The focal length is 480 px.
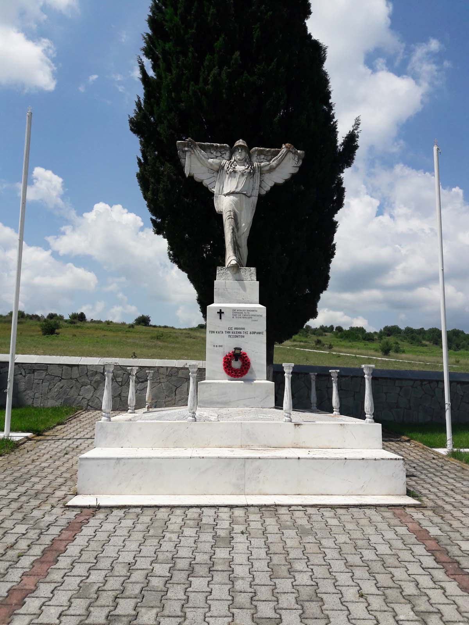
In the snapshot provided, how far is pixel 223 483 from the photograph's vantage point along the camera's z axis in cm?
526

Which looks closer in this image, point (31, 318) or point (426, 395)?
point (426, 395)

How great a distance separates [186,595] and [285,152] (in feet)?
23.4

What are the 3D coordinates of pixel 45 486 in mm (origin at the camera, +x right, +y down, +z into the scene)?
(-2208, 2043, 5574)

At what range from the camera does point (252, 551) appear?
148 inches

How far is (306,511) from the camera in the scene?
4840 mm

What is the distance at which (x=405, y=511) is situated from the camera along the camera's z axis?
16.1ft

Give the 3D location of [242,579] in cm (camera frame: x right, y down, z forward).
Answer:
(5, 184, 328)

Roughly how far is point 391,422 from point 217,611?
30.0 ft

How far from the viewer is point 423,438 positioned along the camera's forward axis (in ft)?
30.6

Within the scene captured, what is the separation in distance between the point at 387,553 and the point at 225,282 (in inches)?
195

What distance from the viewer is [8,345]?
16.3 m

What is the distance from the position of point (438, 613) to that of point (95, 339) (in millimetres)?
16696

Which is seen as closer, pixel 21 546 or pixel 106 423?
pixel 21 546

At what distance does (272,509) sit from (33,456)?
4173 millimetres

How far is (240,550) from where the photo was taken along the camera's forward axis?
149 inches

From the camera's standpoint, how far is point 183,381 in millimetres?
11203

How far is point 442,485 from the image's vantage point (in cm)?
607

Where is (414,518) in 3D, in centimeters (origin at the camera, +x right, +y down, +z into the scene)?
(176, 203, 468)

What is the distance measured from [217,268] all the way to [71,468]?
378 centimetres

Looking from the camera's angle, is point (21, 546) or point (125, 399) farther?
point (125, 399)

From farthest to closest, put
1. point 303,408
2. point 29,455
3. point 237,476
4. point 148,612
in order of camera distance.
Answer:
1. point 303,408
2. point 29,455
3. point 237,476
4. point 148,612

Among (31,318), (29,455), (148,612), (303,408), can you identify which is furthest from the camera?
(31,318)
